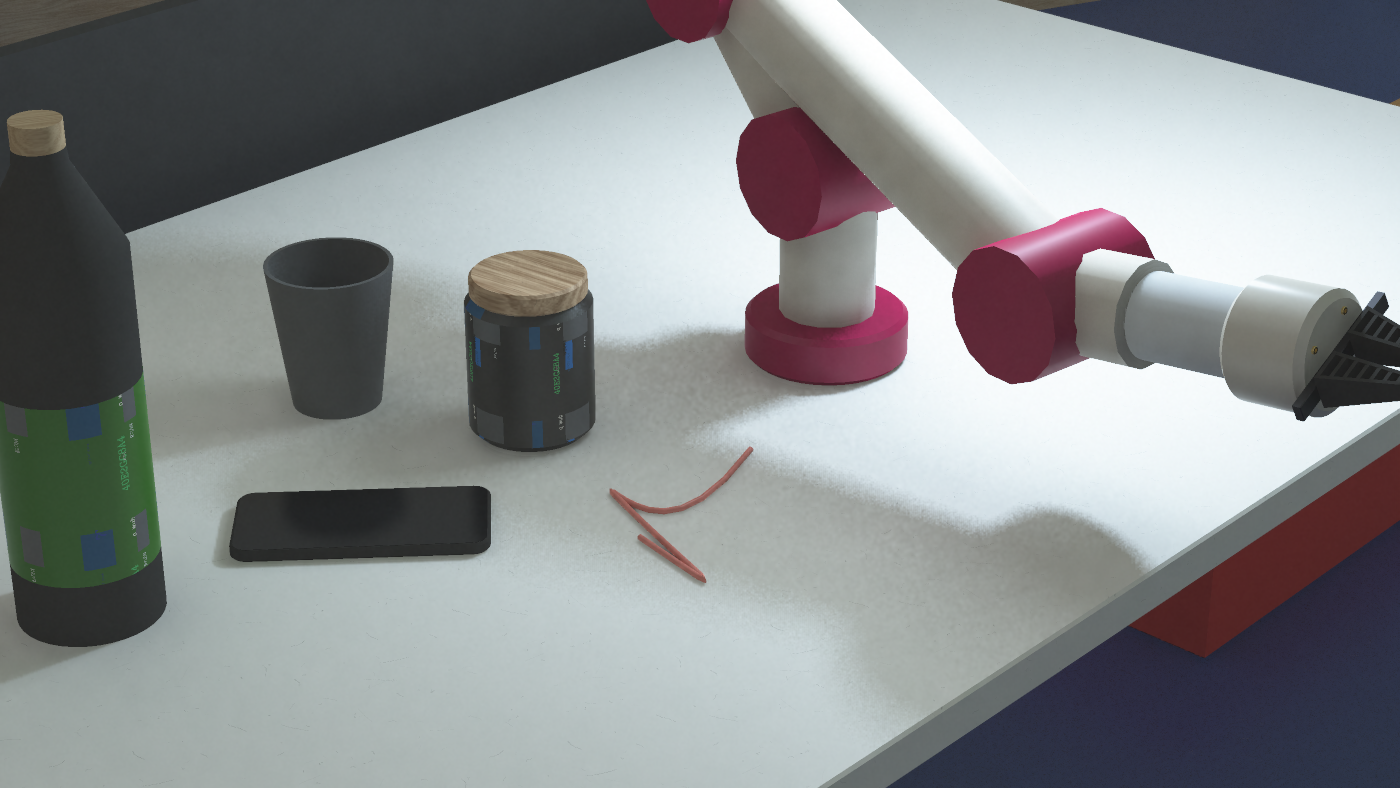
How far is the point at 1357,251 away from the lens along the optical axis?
2086mm

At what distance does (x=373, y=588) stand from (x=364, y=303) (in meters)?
0.242

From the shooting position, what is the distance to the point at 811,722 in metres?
1.495

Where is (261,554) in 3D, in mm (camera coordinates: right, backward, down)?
(-270, -1652, 99)

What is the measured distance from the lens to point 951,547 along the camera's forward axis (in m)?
1.671

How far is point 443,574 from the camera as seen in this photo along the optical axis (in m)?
1.641

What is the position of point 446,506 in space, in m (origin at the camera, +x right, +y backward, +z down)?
(-0.161, -1.701, 0.071)

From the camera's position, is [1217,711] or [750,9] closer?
[750,9]

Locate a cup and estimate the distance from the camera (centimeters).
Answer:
(332, 322), 178.6 centimeters

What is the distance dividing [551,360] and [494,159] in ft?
1.785

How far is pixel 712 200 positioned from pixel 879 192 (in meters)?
0.359

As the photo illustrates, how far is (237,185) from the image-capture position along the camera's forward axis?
7.379 feet

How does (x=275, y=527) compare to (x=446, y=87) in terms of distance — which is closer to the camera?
(x=275, y=527)

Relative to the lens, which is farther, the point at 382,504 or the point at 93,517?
the point at 382,504

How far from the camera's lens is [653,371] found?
1.896m

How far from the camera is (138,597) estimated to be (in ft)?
5.155

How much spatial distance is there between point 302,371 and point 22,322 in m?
0.355

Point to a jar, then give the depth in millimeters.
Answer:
[530, 350], 1746 millimeters

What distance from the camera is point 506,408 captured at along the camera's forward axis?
176.7cm
